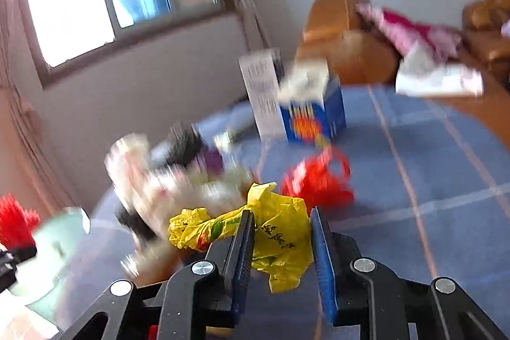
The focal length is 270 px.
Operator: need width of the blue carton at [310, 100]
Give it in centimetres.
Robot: About 9.3 cm.
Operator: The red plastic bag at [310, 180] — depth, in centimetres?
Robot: About 25.1 cm.
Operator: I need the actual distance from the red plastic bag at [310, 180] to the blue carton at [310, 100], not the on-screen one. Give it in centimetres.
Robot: About 14.9 cm.
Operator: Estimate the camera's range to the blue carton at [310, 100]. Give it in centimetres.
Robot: About 36.5 cm.
